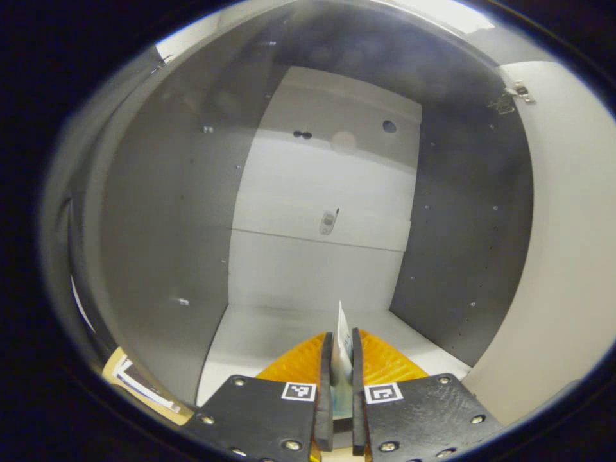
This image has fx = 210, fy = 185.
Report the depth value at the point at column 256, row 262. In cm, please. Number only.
36.1
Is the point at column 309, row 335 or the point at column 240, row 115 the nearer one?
point at column 240, row 115
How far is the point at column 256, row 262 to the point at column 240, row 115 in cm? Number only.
27.1
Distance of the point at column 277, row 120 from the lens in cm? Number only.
35.2
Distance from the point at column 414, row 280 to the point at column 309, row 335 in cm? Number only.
23.7
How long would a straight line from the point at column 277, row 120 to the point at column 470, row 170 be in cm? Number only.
37.5
